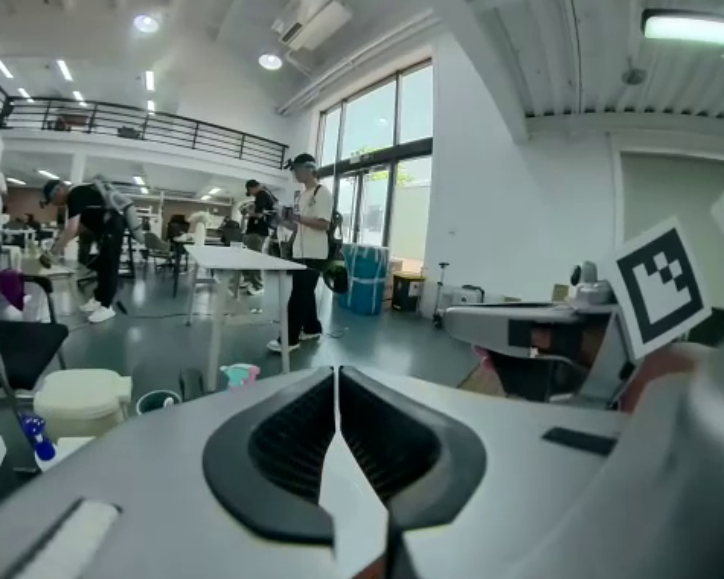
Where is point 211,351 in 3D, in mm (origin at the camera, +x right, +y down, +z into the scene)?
(-786, 353, 1069)

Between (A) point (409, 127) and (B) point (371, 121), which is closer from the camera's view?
(A) point (409, 127)

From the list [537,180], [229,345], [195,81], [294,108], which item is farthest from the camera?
[294,108]

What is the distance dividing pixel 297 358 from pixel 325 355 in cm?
22.7

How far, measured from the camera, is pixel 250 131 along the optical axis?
4755mm

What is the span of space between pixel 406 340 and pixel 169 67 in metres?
7.366

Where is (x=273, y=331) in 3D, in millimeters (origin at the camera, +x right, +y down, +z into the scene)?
(-824, 414, 2086)

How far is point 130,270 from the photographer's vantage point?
2.497m

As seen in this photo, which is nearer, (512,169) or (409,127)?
(512,169)

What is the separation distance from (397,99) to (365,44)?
1255mm

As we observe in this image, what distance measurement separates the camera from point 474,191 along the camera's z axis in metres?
2.710

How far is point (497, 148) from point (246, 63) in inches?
247.64

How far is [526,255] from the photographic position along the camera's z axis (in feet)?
7.899

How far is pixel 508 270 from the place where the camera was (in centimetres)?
258.1

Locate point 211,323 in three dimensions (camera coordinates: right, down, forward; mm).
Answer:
(-1407, 364, 1915)

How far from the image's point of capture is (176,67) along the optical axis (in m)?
2.789

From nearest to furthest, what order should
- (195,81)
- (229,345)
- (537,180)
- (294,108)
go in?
1. (229,345)
2. (537,180)
3. (195,81)
4. (294,108)

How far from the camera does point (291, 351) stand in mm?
1799

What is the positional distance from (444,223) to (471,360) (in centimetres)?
185.0

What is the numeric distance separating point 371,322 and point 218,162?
5.014m

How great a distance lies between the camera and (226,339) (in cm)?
174.9

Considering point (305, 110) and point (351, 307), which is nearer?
point (351, 307)

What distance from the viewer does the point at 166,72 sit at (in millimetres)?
2723
